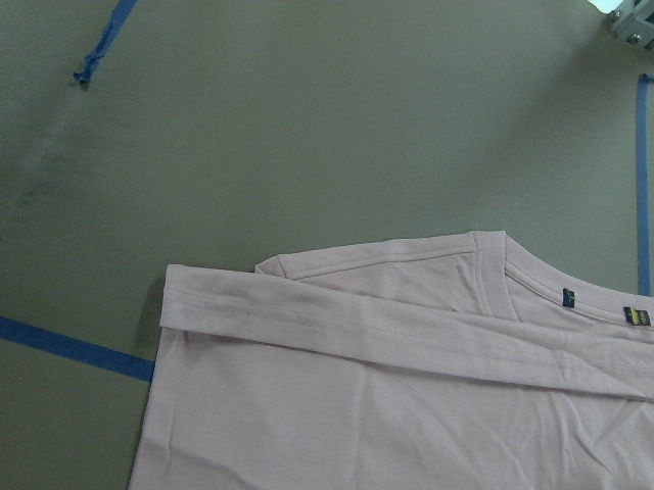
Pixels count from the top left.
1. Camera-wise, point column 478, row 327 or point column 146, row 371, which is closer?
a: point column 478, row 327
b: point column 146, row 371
b
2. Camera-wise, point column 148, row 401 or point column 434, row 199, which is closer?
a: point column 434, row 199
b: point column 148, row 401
b
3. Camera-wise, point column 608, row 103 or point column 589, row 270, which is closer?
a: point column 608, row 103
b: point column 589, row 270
b
